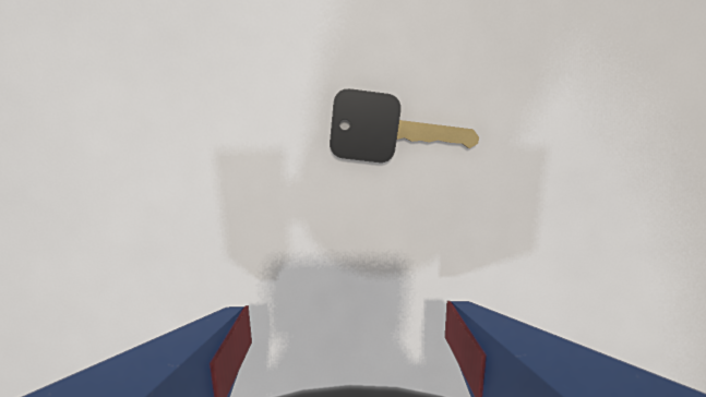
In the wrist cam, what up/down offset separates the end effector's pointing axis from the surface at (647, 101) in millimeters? Up: 78 mm
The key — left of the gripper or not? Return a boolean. False
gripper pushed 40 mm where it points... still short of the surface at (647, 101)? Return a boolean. False
